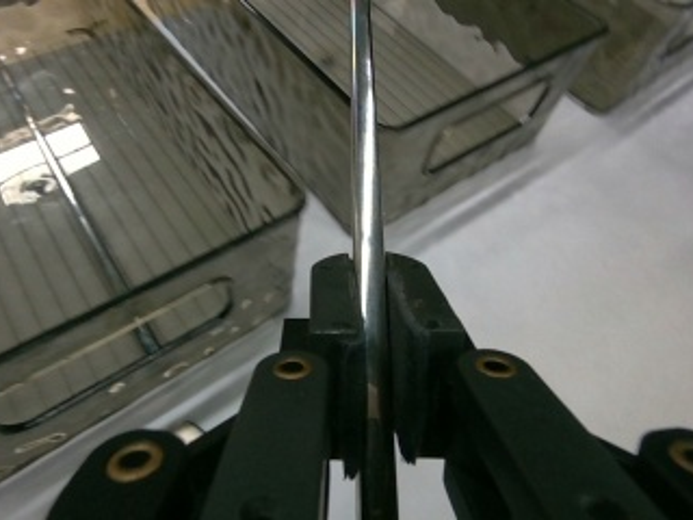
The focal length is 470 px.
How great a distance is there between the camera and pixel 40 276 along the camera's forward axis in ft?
0.692

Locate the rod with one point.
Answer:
(367, 163)

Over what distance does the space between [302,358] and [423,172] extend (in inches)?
6.62

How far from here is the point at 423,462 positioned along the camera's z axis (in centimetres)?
19.2

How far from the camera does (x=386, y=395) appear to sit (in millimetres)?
89

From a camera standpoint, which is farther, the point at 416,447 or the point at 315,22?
the point at 315,22

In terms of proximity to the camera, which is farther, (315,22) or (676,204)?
(315,22)

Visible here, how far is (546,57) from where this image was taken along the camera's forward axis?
219mm

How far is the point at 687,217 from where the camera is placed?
0.284 metres

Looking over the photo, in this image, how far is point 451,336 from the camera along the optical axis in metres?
0.078

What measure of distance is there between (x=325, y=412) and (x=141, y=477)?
0.93 inches

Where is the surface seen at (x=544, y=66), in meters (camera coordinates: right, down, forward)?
(0.091, -0.089, 0.219)

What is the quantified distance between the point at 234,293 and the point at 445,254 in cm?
12.1

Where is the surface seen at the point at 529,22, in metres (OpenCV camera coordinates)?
(0.104, -0.135, 0.270)

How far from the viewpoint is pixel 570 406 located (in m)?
0.213

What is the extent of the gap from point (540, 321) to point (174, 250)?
18.3 cm

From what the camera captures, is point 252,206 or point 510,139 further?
point 510,139

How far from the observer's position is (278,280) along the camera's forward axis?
0.187 m
